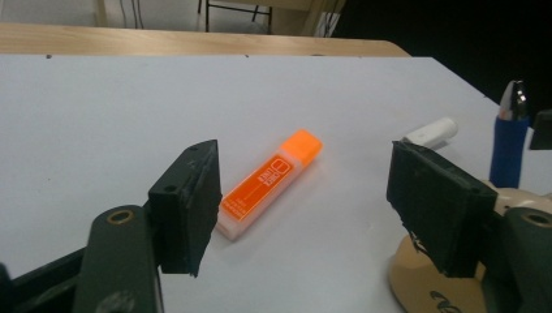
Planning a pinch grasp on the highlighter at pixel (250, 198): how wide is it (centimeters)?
2.3 cm
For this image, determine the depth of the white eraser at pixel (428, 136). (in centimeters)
29.7 cm
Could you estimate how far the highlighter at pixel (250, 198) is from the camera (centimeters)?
18.7 cm
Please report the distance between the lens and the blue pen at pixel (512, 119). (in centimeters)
12.0 cm
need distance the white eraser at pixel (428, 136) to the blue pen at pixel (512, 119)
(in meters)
0.187 m
